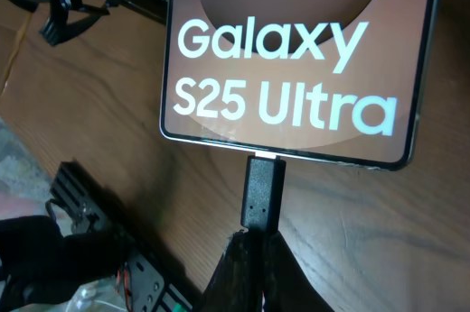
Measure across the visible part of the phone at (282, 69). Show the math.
True span ≈ 7.2 cm
Edge pixels: (164, 62), (424, 79)
Span in the image = sqrt((424 - 164)^2 + (79 - 62)^2) = 261 px
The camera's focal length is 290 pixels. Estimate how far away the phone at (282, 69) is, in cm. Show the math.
Depth = focal length * true span / span in the image = 290 * 7.2 / 261 = 8.0 cm
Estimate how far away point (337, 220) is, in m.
0.288
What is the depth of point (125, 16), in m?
0.487
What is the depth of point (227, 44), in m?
0.084
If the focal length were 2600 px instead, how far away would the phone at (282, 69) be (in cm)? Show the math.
Depth = focal length * true span / span in the image = 2600 * 7.2 / 261 = 71.7 cm
